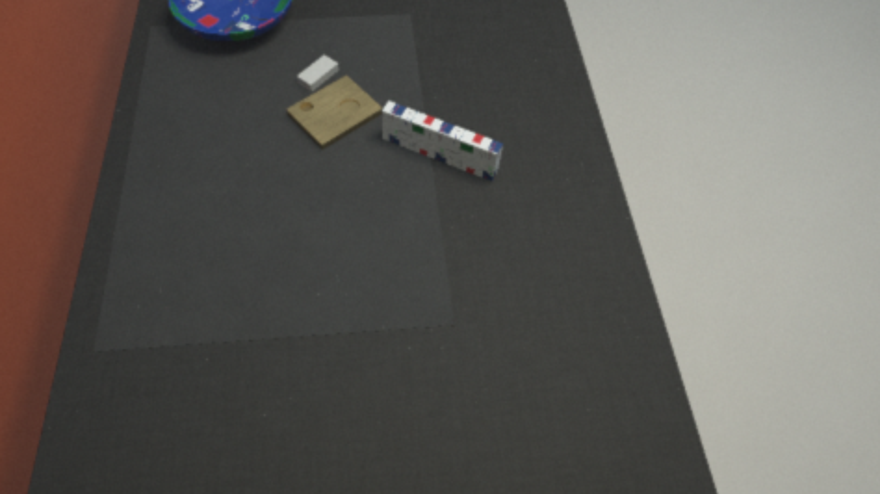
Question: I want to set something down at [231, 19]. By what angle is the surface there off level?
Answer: 0°

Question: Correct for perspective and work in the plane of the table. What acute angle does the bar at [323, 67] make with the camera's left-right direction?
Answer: 52°

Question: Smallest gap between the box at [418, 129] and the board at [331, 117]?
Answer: 30 mm

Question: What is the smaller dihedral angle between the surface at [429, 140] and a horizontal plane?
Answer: 89°

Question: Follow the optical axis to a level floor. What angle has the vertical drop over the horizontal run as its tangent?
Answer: 58°

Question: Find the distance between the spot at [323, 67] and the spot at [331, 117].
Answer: 106 mm

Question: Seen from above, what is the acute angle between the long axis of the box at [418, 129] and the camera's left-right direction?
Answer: 25°

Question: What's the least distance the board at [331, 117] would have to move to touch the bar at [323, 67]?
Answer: 16 mm

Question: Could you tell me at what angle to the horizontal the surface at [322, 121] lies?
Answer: 1°

